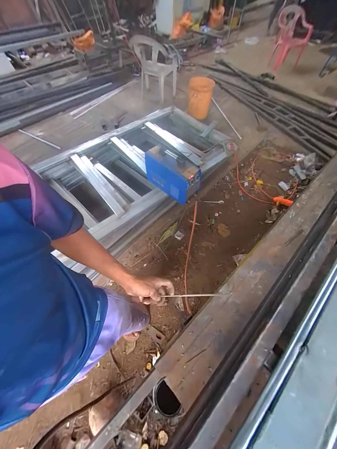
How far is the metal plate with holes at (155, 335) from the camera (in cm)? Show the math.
Edge pixels: (147, 326), (165, 343)
True size ~ 17.7 cm
Size in pixels = sqrt((165 - 147)**2 + (343 - 326)**2) = 25 px
Focal length ~ 160 px
Depth = focal length * true size / size in pixels = 160 * 17.7 / 25 = 113.3 cm
